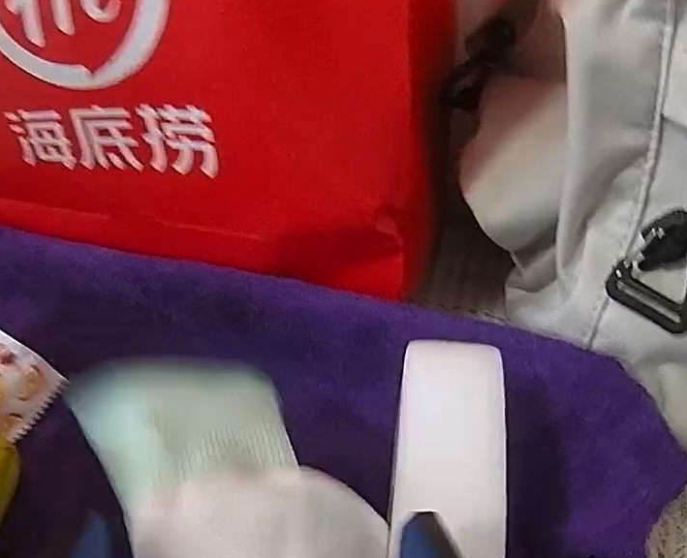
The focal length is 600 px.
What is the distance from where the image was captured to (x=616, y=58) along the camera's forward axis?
0.537 feet

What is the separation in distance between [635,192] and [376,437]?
125mm

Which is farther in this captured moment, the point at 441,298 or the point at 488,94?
the point at 441,298

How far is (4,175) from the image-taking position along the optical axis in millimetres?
243

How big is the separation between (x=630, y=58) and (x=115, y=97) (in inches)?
6.76

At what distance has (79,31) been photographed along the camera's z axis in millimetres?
180

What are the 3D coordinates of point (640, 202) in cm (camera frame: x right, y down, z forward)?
(9.9, -2.8, 18.1)

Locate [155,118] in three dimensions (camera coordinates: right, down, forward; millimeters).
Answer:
(-64, -58, 199)

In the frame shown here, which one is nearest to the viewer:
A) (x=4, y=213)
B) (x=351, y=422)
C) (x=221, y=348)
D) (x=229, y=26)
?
(x=229, y=26)

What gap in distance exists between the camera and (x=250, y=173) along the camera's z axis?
206mm

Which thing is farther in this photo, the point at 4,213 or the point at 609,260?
the point at 4,213

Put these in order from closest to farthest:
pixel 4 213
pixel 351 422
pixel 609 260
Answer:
1. pixel 609 260
2. pixel 351 422
3. pixel 4 213

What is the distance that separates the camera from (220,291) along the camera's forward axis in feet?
0.75

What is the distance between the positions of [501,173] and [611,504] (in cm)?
11.9

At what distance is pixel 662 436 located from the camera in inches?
6.77

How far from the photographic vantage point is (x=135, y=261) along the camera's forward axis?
239 millimetres

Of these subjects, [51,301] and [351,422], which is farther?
[51,301]

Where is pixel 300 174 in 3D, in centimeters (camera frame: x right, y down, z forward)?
(-1.4, -3.6, 20.2)

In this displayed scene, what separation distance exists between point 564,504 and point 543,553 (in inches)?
0.67

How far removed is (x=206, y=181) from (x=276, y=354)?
0.232ft

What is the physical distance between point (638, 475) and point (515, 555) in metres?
0.05

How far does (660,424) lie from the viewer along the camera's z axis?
0.18 metres

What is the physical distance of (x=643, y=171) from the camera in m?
0.18
